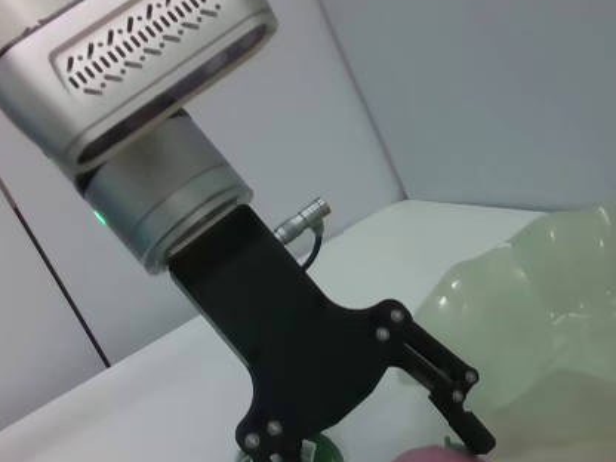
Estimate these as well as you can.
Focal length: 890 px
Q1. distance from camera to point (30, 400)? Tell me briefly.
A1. Roughly 89.2 cm from the viewpoint.

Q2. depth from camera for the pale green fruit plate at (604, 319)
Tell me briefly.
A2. Close to 53.7 cm.

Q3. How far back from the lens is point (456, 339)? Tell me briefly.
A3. It's roughly 52.9 cm from the lens.

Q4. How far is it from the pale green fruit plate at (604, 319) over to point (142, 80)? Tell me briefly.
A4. They're about 33.7 cm apart.

